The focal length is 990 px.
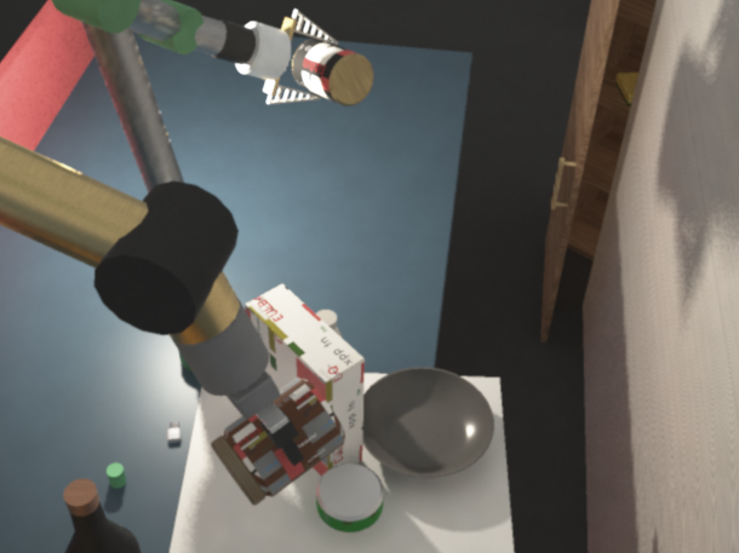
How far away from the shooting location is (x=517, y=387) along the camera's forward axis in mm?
2315

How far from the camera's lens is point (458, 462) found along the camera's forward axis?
1.290 metres

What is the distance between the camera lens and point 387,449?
51.62 inches

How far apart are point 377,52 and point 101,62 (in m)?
1.094

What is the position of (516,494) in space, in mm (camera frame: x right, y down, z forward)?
(314, 465, 2104)

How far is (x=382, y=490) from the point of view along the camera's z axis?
1.235 meters

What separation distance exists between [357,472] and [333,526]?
2.93 inches

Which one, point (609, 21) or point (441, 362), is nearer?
point (609, 21)

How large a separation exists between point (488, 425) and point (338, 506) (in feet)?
0.775

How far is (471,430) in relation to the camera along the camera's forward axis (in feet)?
4.368

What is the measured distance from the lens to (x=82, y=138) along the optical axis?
1808mm

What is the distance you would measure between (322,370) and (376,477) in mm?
185

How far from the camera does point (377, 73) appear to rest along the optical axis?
6.500ft

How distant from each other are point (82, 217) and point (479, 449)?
0.685 m

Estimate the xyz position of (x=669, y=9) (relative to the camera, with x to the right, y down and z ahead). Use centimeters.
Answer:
(53.9, -48.1, 177.7)

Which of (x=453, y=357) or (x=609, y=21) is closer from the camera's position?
(x=609, y=21)

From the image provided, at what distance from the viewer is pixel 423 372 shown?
1.377 m

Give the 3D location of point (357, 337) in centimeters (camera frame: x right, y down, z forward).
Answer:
(-1.7, 9.0, 146.6)

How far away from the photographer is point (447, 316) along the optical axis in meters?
2.478

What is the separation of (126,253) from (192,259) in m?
0.051
